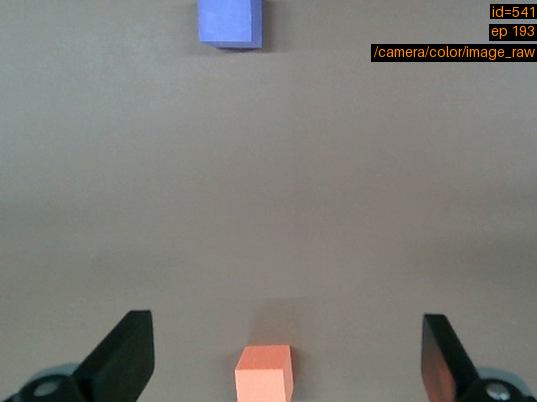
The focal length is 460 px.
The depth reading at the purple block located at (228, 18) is 0.498 m.
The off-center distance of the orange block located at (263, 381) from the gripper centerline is 0.056 m to the left.
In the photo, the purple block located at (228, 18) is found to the left of the gripper.
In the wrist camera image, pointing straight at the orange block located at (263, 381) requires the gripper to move down.
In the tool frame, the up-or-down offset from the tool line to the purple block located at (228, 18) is 0.171 m up.
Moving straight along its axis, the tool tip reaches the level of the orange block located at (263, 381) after 0.362 m.
